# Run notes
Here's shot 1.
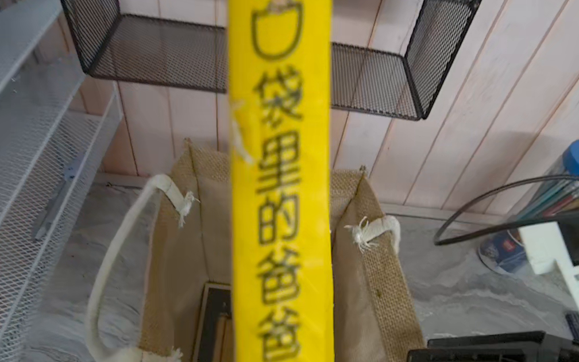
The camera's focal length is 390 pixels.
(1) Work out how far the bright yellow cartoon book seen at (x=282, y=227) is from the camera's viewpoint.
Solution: 5.5 centimetres
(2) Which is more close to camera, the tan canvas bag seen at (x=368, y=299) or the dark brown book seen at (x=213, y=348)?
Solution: the tan canvas bag
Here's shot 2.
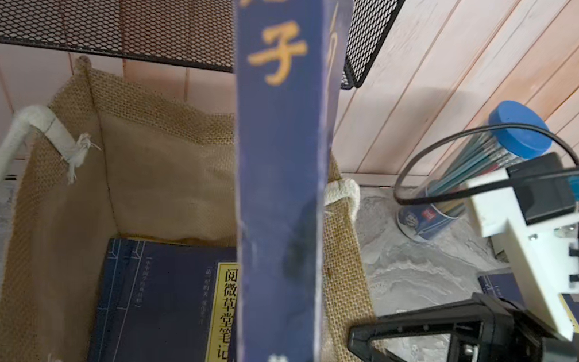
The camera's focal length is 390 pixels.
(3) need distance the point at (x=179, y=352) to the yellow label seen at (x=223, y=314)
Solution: 5.1 centimetres
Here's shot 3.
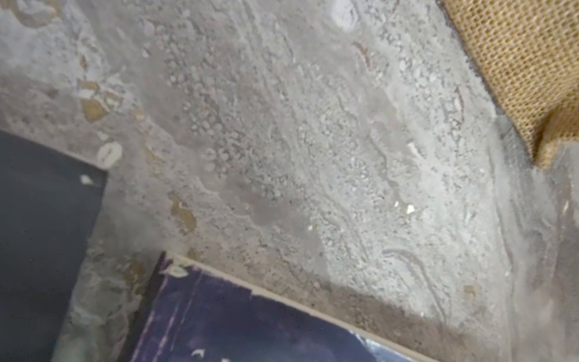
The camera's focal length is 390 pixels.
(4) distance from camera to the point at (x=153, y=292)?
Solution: 9.0 centimetres
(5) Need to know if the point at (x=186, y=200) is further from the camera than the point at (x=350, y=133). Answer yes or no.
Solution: no
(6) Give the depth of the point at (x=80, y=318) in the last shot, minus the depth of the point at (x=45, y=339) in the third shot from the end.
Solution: -34.9 centimetres
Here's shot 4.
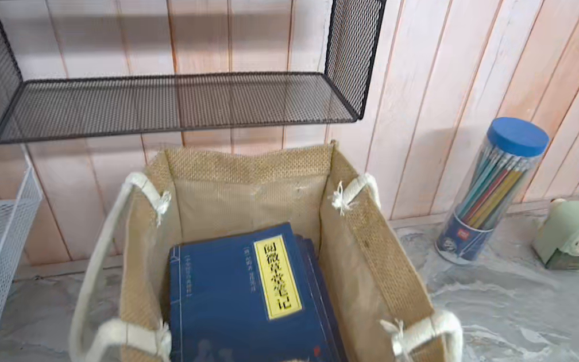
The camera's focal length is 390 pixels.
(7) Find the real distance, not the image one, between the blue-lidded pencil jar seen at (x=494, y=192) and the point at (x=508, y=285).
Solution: 14.3 centimetres
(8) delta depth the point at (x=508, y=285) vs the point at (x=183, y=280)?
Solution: 20.4 centimetres
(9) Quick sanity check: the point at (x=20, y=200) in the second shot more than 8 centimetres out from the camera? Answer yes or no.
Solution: yes
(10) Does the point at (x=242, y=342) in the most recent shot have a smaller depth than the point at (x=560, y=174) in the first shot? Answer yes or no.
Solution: yes
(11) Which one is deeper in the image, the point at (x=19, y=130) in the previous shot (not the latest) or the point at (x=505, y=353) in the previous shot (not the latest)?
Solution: the point at (x=505, y=353) in the previous shot (not the latest)
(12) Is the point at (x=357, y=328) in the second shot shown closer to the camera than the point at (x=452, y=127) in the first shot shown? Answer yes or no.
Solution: yes
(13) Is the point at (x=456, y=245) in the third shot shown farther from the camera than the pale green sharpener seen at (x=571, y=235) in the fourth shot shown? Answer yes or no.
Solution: no
